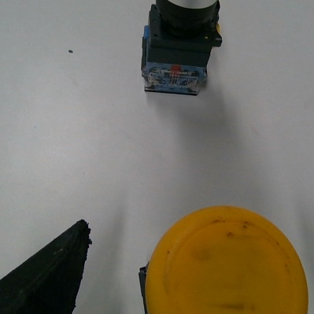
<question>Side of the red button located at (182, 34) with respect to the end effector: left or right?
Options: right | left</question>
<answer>left</answer>
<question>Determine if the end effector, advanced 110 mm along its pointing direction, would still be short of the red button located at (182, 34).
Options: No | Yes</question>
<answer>No</answer>
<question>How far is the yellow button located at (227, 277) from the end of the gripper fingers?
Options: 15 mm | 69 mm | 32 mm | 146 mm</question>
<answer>32 mm</answer>
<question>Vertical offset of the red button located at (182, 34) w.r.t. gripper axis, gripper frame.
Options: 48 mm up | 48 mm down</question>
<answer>48 mm up</answer>
